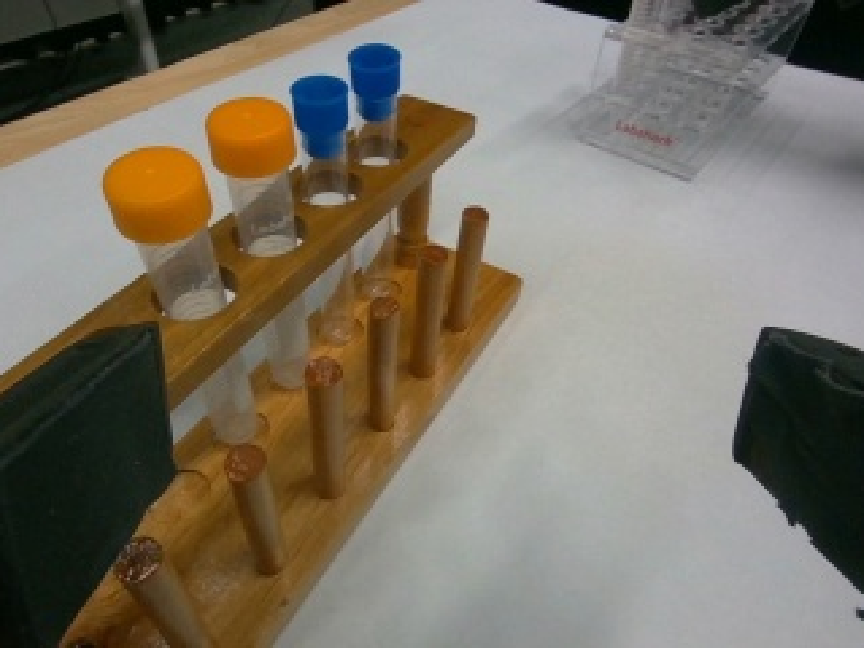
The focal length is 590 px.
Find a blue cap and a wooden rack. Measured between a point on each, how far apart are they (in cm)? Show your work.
Blue cap: pixel (319, 93), depth ≈ 16.2 cm
Wooden rack: pixel (247, 600), depth ≈ 16.7 cm
Difference across the image ≈ 14.5 cm
Depth difference = 16.7 − 16.2 = 0.5 cm
Total distance = √(difference across the image² + depth difference²) = √(14.5² + 0.5²) = 14.5 cm
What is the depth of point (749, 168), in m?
0.376
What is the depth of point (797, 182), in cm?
36.6
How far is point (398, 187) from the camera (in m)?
0.200
